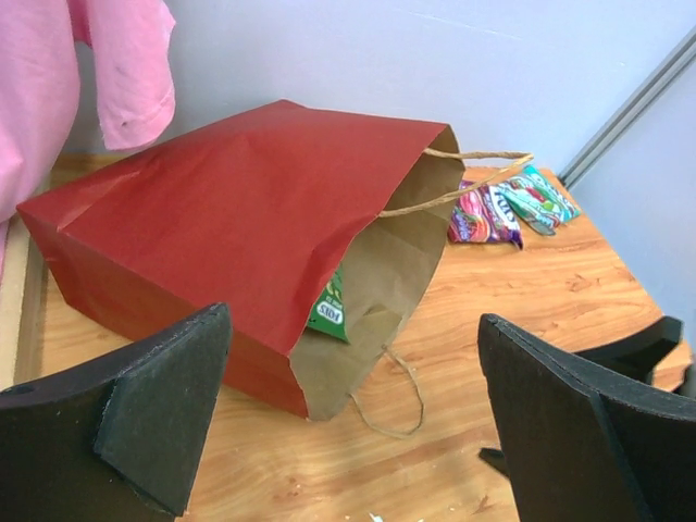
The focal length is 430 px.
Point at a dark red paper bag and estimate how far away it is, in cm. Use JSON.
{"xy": [240, 212], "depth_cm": 31.1}
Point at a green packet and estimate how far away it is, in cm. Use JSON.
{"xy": [327, 318], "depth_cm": 46.6}
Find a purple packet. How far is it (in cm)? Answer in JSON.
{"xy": [484, 218], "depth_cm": 65.9}
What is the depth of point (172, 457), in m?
0.105
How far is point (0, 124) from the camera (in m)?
0.300
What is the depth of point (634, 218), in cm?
81.0
